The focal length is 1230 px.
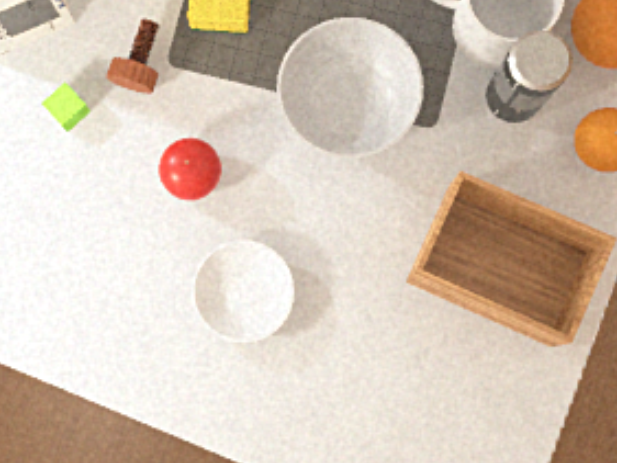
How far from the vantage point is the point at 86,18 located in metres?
1.207

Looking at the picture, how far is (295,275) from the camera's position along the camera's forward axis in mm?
1176

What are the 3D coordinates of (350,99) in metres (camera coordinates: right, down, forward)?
(0.040, -0.127, 1.195)

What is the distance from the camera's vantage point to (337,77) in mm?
1197

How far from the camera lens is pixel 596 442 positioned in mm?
2050

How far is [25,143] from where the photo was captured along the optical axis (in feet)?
3.901

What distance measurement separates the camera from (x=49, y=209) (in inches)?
46.48

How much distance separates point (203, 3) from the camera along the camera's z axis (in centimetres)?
116.8

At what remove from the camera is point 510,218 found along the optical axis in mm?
1179

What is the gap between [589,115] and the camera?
1.161m
